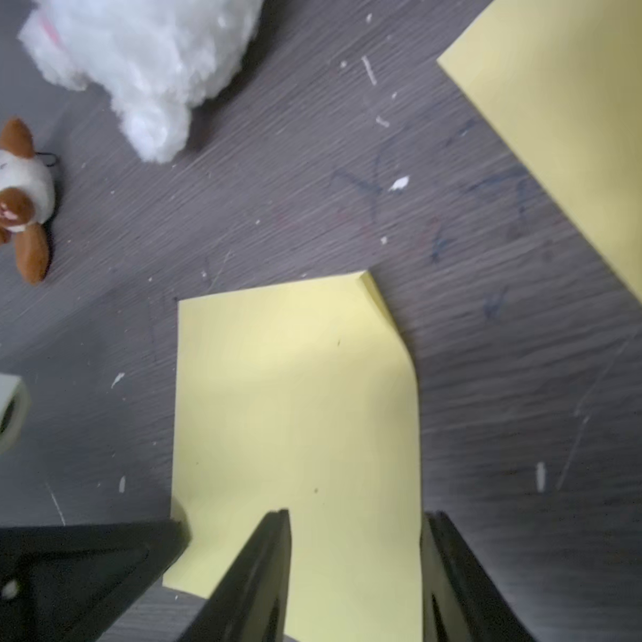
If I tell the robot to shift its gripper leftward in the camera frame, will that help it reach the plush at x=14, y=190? yes
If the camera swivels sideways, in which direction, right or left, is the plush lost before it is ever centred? right
